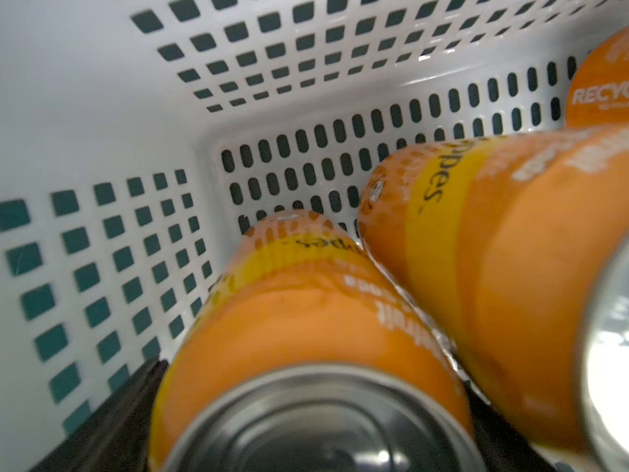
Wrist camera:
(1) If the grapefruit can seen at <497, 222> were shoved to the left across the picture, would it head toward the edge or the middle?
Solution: The middle.
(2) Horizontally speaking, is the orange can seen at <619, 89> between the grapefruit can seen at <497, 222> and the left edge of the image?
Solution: No.
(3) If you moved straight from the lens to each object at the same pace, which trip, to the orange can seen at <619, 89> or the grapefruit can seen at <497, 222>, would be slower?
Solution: The orange can.
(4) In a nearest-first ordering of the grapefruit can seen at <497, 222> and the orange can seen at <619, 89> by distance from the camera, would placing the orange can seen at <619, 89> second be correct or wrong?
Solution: Correct.
